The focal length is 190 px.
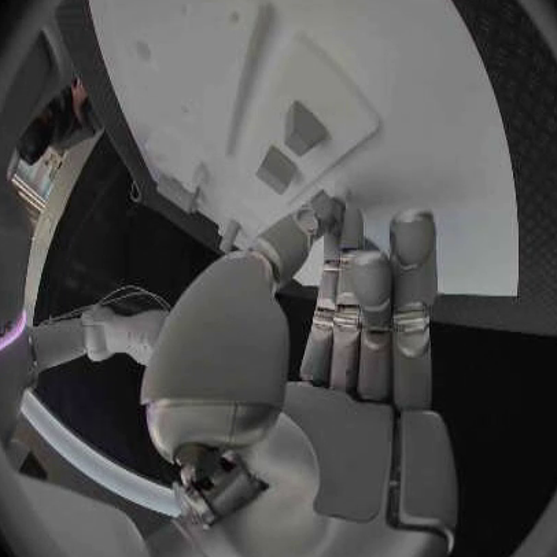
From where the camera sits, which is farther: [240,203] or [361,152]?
[240,203]

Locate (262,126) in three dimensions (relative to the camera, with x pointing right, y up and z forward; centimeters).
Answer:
(-1.1, 7.6, 10.2)

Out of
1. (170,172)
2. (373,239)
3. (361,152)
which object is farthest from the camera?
(170,172)

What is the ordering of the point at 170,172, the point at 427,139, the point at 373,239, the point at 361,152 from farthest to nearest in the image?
the point at 170,172 → the point at 373,239 → the point at 361,152 → the point at 427,139

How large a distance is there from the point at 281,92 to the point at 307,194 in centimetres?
7.4

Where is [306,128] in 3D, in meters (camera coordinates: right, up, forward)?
(0.012, 0.057, 0.077)

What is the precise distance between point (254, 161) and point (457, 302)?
0.808 feet

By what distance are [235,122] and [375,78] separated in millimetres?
94

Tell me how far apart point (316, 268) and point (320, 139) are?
8.81 inches

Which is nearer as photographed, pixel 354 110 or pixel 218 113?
pixel 354 110

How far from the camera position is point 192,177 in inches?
7.37

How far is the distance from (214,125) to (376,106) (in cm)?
11.4

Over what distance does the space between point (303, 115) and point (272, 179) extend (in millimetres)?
39

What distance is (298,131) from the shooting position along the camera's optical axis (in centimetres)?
7.5

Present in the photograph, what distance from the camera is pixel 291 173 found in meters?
0.11

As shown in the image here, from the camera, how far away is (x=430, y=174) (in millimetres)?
74

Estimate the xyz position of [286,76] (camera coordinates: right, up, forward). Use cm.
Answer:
(0.2, 7.7, 6.9)

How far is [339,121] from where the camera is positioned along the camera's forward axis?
0.246 feet

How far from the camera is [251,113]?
105 mm

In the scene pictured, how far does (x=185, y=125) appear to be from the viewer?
131mm

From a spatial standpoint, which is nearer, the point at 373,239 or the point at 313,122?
the point at 313,122

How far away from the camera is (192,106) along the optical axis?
4.33 inches

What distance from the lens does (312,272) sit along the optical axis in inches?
12.81
